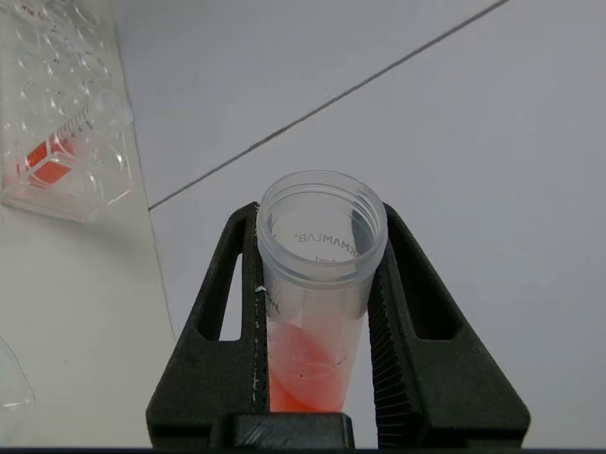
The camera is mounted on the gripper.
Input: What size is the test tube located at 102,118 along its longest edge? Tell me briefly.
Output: I'd put the test tube located at 102,118 at 101 millimeters.
